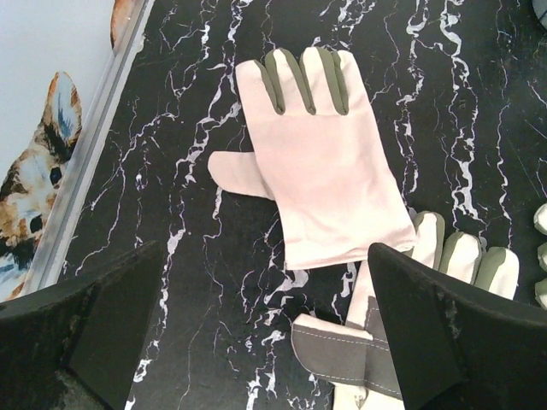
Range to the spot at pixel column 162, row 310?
It's 32.5 cm away.

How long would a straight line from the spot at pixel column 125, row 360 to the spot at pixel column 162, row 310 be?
approx 22.5 cm

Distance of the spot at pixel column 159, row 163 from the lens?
It's roughly 37.0 cm from the lens.

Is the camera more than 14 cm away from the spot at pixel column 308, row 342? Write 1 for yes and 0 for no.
1

